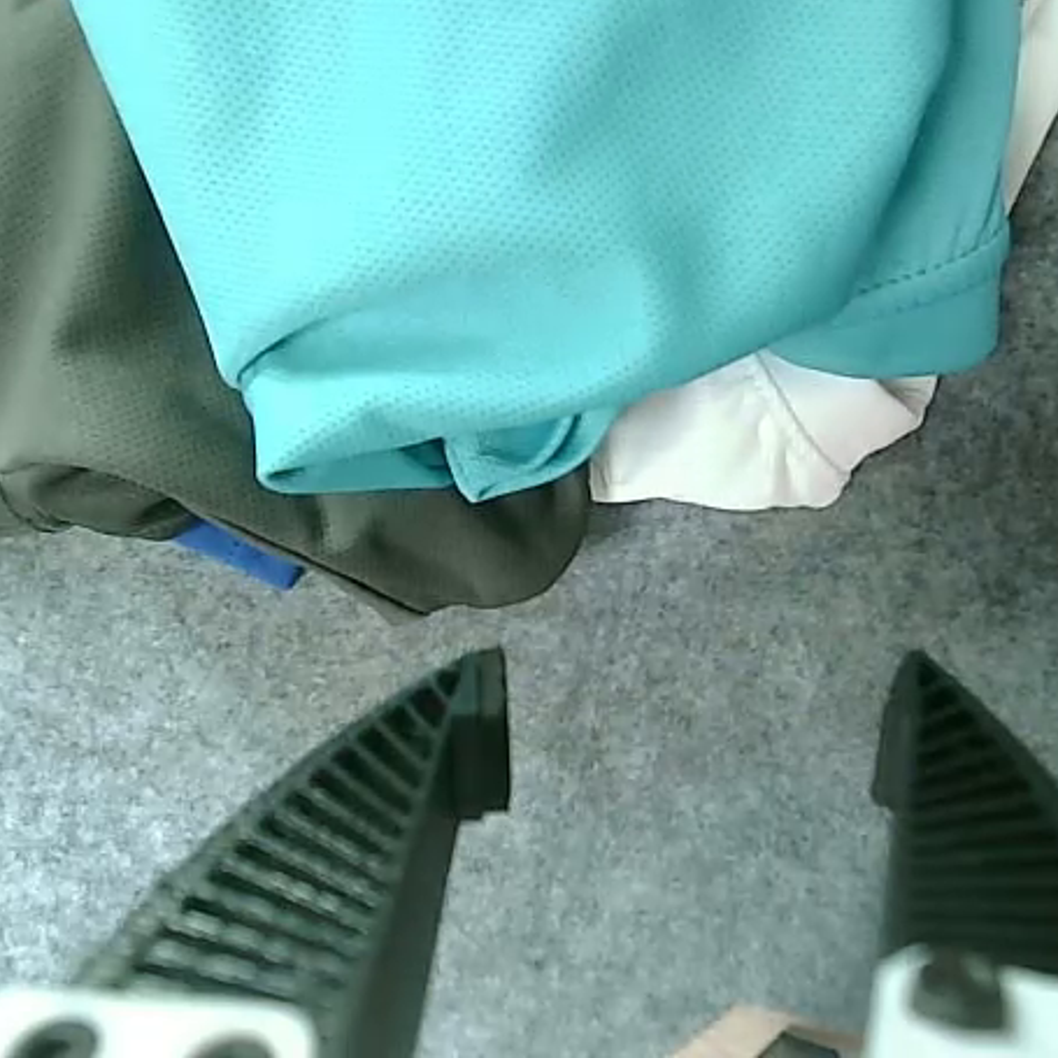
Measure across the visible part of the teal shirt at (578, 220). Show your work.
Physical size ≈ 15.2 cm
Edges: (166, 220), (1003, 220)
Apparent size = 1003 - 166 = 837 px
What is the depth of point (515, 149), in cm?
15.8
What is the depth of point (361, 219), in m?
0.162
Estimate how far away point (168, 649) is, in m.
0.274
